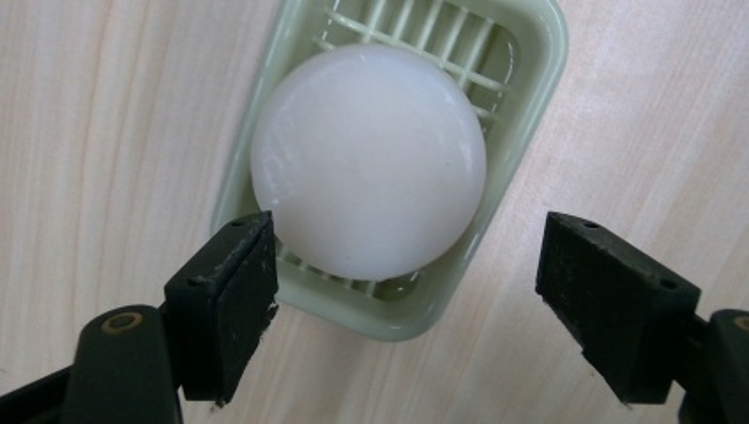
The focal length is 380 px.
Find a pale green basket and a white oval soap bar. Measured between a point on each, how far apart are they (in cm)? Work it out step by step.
Pale green basket: at (491, 39), depth ≈ 13.2 cm
White oval soap bar: at (368, 159), depth ≈ 10.4 cm
Gap in the image plane ≈ 6.2 cm
Depth gap = 13.2 − 10.4 = 2.8 cm
Straight-line distance = √(gap in the image plane² + depth gap²) = √(6.2² + 2.8²) = 6.8 cm
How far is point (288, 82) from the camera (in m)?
0.105
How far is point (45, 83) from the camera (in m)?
0.152
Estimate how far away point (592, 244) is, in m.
0.080
